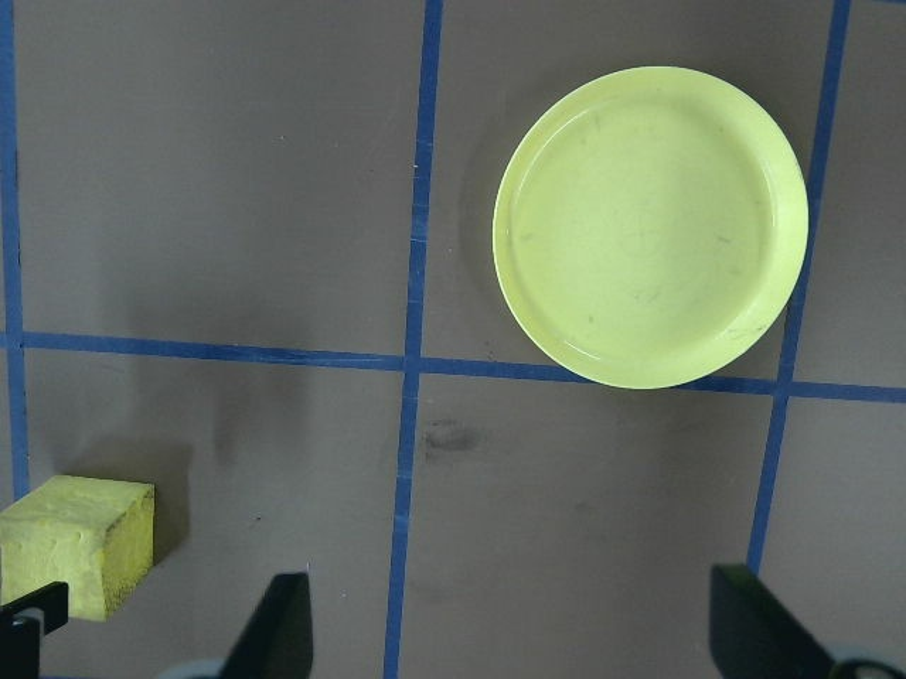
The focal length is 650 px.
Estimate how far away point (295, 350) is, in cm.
40.5
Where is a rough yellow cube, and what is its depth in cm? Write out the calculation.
Position in the image: (79, 531)
Edge pixels: (74, 615), (78, 476)
Apparent size = √((78 - 74)² + (615 - 476)²) = 139 px
True size ≈ 8.4 cm
Depth = focal length × true size / apparent size = 650 × 8.4 / 139 = 39.3 cm
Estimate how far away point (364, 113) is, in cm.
38.0
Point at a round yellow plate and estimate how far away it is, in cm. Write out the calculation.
Position in the image: (653, 208)
Edge pixels: (649, 67), (649, 386)
Apparent size = 386 - 67 = 319 px
True size ≈ 18.5 cm
Depth = focal length × true size / apparent size = 650 × 18.5 / 319 = 37.7 cm
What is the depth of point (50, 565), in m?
0.36
